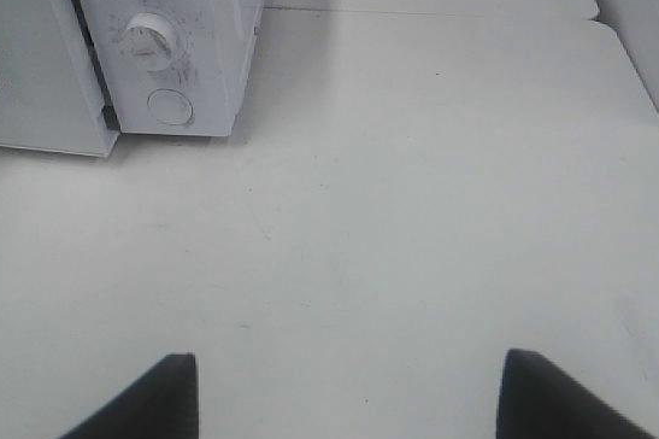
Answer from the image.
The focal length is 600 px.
Q: How much lateral travel brings the tool tip in line with the round button @ x=171, y=107?
Options: 13.6 cm right | 13.6 cm left
A: 13.6 cm left
Q: If the hand keeps moving straight where it points, how far until the fingertips are level with the round button @ x=171, y=107?
Options: 20.8 cm | 5.6 cm | 10.8 cm | 40.0 cm
A: 40.0 cm
